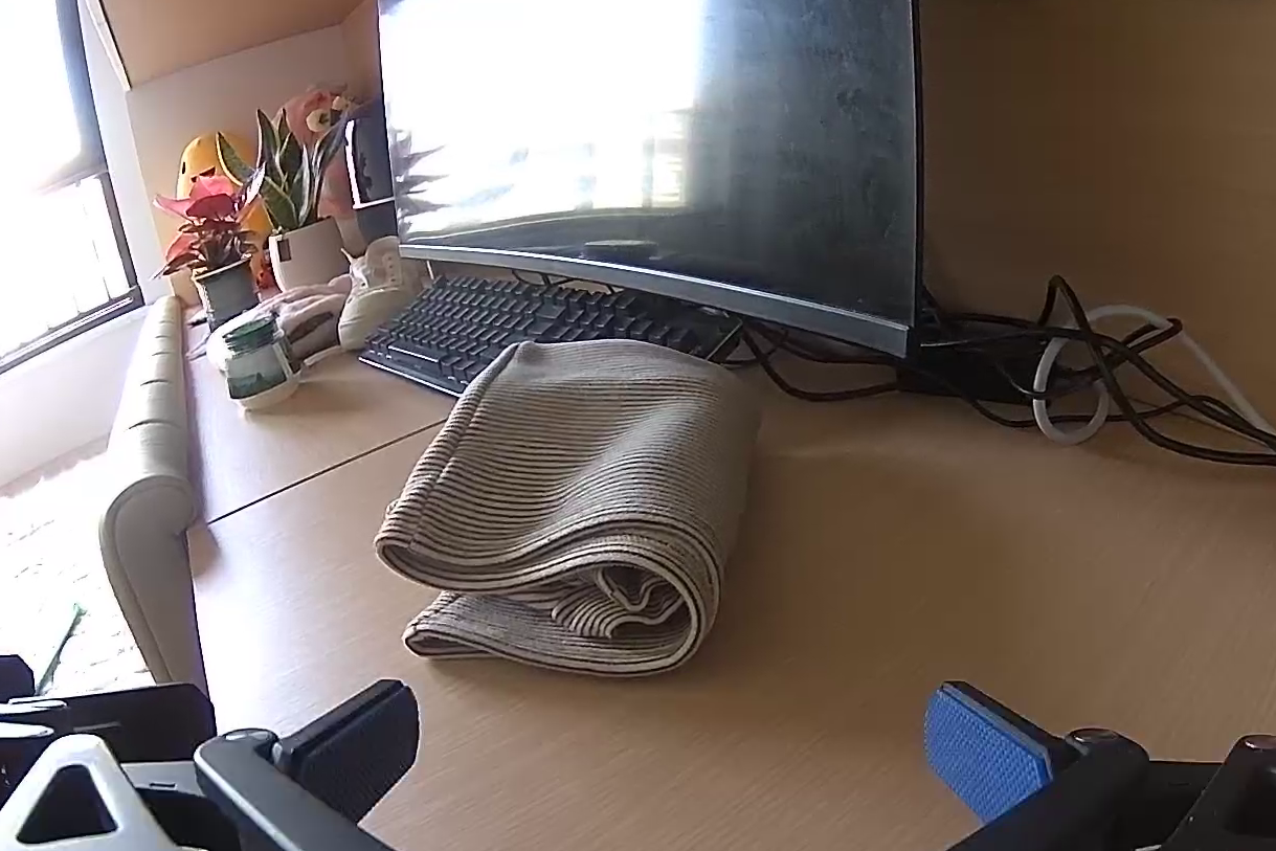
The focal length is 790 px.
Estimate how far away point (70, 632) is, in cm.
161.4
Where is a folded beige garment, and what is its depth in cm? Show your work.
Pixel: (577, 507)
Endpoints: (404, 486), (740, 520)
Span in pixels = √((740 - 404)² + (520 - 486)²) = 338 px
True span ≈ 14.9 cm
Depth = focal length · true span / span in pixels = 790 · 14.9 / 338 = 34.8 cm
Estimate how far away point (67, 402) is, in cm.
269.8
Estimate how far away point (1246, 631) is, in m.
0.27
